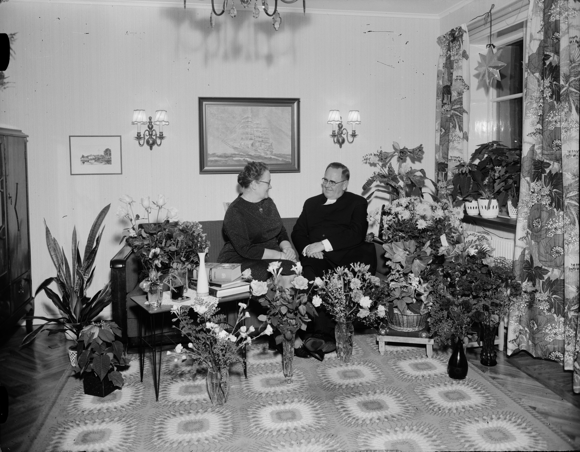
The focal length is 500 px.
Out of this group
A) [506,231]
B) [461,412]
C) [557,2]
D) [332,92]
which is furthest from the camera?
[332,92]

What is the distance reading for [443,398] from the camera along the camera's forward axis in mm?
2939

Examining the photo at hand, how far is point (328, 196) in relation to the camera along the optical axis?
14.0 feet

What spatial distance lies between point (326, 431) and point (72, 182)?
126 inches

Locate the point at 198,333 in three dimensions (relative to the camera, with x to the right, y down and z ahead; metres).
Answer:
(-0.55, 0.64, 3.02)

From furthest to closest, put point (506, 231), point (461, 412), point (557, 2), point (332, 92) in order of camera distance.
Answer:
1. point (332, 92)
2. point (506, 231)
3. point (557, 2)
4. point (461, 412)

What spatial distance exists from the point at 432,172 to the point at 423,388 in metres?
2.70

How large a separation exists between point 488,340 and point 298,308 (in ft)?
4.41

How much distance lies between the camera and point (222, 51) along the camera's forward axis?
4645 millimetres

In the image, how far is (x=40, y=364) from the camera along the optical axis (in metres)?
3.56

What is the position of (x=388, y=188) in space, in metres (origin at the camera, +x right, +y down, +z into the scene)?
(0.98, -0.38, 5.00)

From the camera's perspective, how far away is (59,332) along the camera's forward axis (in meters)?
4.27

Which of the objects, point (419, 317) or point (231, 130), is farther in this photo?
point (231, 130)

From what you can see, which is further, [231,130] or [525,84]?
[231,130]

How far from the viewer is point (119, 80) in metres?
4.49

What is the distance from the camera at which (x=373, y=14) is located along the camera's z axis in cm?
489

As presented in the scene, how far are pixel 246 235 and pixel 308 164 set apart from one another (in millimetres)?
1468

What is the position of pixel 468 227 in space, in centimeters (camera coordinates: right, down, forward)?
(163, 1, 461)

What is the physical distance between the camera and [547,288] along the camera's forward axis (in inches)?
134

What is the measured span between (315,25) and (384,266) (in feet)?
7.78

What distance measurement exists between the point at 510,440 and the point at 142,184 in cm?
355

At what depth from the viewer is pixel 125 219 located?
4605mm

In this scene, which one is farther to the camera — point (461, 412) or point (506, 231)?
point (506, 231)
